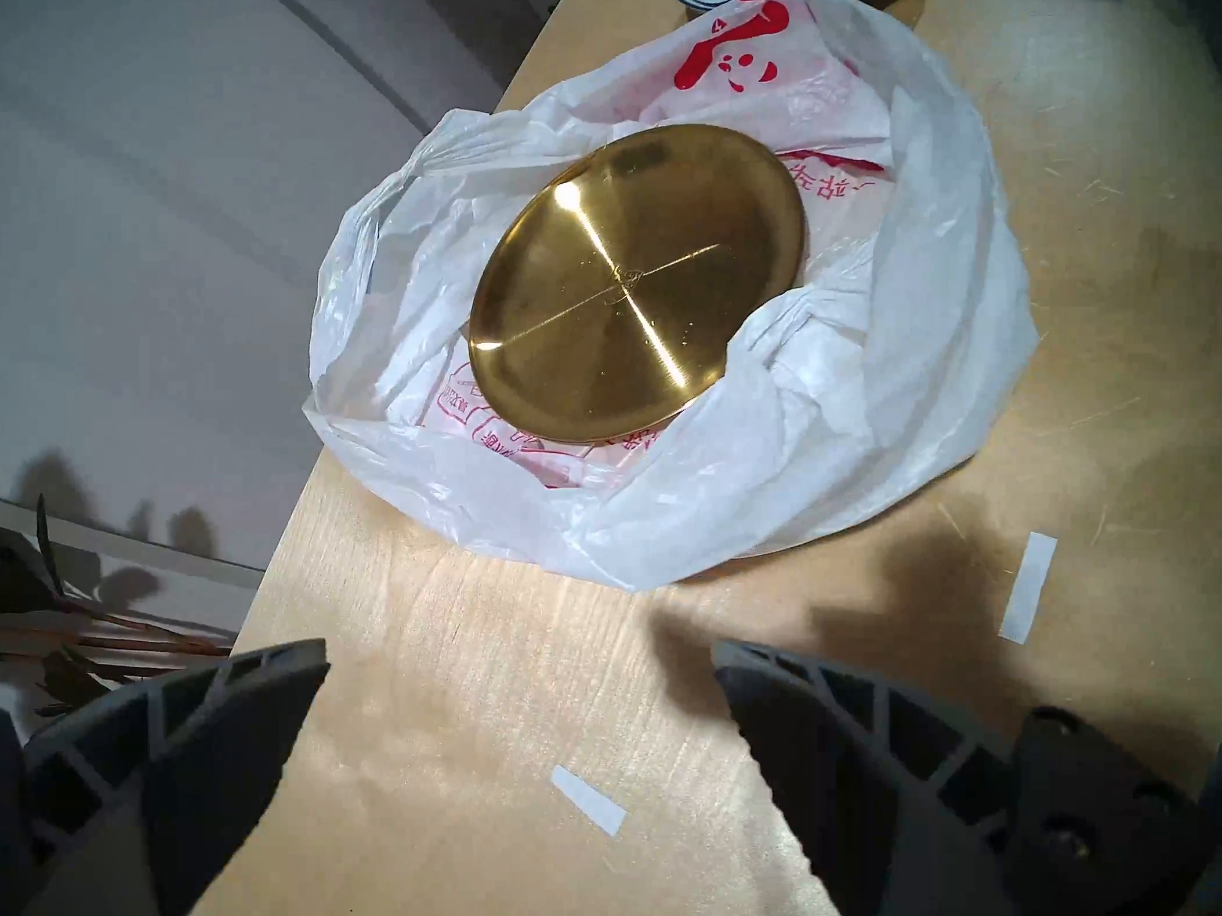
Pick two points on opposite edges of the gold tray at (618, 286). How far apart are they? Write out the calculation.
True size ≈ 22.6 cm
Edges: (517, 428), (744, 135)
Apparent size = √((744 - 517)² + (428 - 135)²) = 371 px
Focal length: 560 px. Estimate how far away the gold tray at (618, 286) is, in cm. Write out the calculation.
Distance from the camera = focal length · true size / apparent size = 560 · 22.6 / 371 = 34.1 cm
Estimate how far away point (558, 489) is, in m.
0.246
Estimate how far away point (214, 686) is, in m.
0.083
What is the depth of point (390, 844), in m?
0.331
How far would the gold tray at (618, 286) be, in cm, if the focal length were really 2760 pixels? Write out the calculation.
Distance from the camera = focal length · true size / apparent size = 2760 · 22.6 / 371 = 168.1 cm
